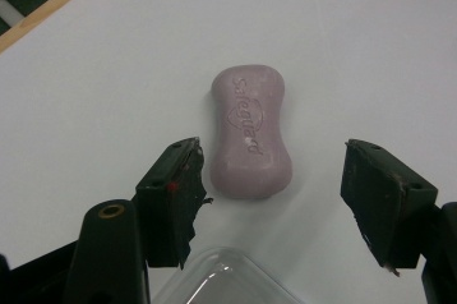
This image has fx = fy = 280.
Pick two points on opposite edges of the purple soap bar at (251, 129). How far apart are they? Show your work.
Actual span: about 8.9 cm
Endpoints: (251, 65), (251, 197)
Apparent span = 197 - 65 = 132 px
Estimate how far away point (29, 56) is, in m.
0.253
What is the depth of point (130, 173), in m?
0.200
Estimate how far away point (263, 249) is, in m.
0.172
